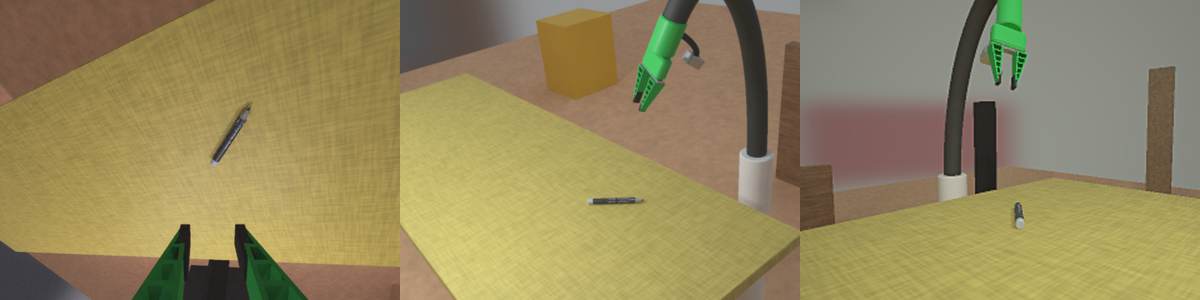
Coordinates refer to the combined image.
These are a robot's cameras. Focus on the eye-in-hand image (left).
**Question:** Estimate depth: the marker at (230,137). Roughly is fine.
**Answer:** 14 in.

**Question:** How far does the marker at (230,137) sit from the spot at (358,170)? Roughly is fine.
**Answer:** 9 in.

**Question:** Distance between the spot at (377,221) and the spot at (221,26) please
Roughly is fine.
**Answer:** 19 in.

